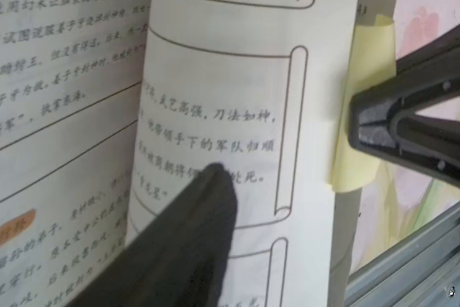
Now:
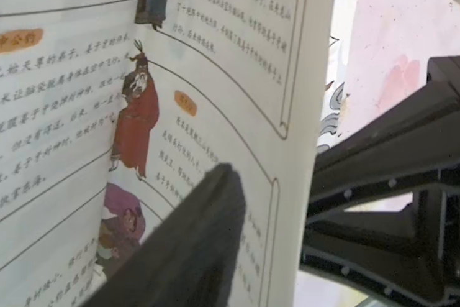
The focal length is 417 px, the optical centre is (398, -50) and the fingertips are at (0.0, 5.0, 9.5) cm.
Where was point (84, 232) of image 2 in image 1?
[124, 157]
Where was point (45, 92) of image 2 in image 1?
[80, 5]
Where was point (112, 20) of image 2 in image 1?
out of view
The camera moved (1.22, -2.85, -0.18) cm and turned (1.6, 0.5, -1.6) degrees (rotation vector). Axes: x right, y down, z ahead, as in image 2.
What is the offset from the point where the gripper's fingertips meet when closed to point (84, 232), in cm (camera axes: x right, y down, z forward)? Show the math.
Same point in image 1: (124, 157)
Lens distortion: small
Corrected for the turn = (124, 157) rotated by (-1.6, -0.5, 1.6) degrees = (109, 165)
Shift in y = 165 - 232 = -67 px
Pixels from centre = 165 - (-50) = 215 px
Depth = (focal length · move down - pixels from centre · move ahead) / shift = (417 · (-2.85) - 215 · (-0.18)) / (-67) = (-1188.45 - (-38.7)) / (-67) = -1149.75 / (-67) = 17.2 cm
Right of the camera ≈ -13.0 cm
Down from the camera ≈ 10.9 cm
From the fingertips = (right, down, depth) - fingertips = (-13.0, 10.9, 17.2) - (0.0, 5.0, 9.5) = (-13.0, 5.9, 7.7) cm
Would the fingertips close on that exact spot? no
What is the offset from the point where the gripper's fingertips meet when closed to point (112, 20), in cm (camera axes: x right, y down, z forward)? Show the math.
Same point in image 1: out of view, so can't triangulate
Depth ≈ 18.2 cm
Right of the camera ≈ -12.5 cm
Down from the camera ≈ 2.8 cm
From the fingertips = (right, down, depth) - fingertips = (-12.5, 2.8, 18.2) - (0.0, 5.0, 9.5) = (-12.5, -2.2, 8.7) cm
Would the fingertips close on that exact spot? no
